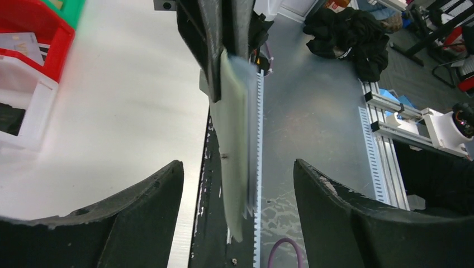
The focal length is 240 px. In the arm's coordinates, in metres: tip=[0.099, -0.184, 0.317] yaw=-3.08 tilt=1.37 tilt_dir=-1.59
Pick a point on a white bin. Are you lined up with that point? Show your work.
White bin: at (28, 89)
Spot straight below the gripper: (237, 164)
Offset right in the image ≈ -0.256 m
Offset up in the image ≈ 0.192 m
Image right, in the arm's axes = (cos(yaw), sin(yaw)) = (cos(-3.08), sin(-3.08)) = (-0.998, -0.062)
Image up, in the arm's axes = (-sin(yaw), cos(yaw)) = (0.062, -0.998)
Move = offset right × image right + offset up × image up = -0.256 × (-0.998, -0.062) + 0.192 × (0.062, -0.998) = (0.267, -0.176) m
New position = tip + move = (0.099, -0.184) + (0.267, -0.176) = (0.366, -0.360) m
Length of the move = √(0.267² + (-0.176)²) = 0.320 m
Lined up (within 0.02 m)? 0.320 ≥ 0.02, so no
